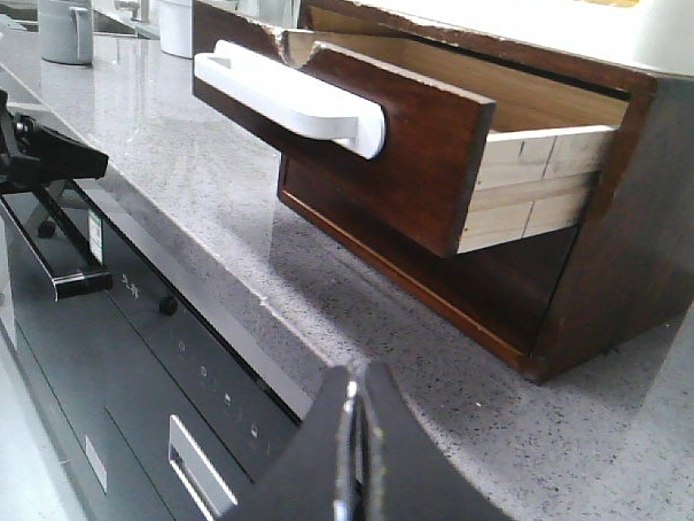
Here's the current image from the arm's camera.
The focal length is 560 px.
Question: How far off is pixel column 524, row 460 from whoever took this picture in inches?
Answer: Approximately 12.8 inches.

Question: How much distance separates the camera from pixel column 399, row 412 in inches?
Answer: Approximately 3.6 inches.

Question: Which of pixel column 157, row 46 or pixel column 51, row 165 is the shorter distance from the camera?
Answer: Pixel column 51, row 165.

Question: In this image, which is closer: pixel column 431, row 110 or pixel column 538, row 327?
Answer: Pixel column 431, row 110.

Question: Distance of pixel column 150, row 348 from the lens in inches?
Answer: Approximately 26.5 inches.

Question: What distance separates pixel column 431, row 110 from pixel column 524, row 460 in inches?
Answer: Approximately 8.0 inches.

Question: What's the straight distance from pixel column 399, row 412 over to pixel column 538, row 327 in inches?
Answer: Approximately 12.4 inches.

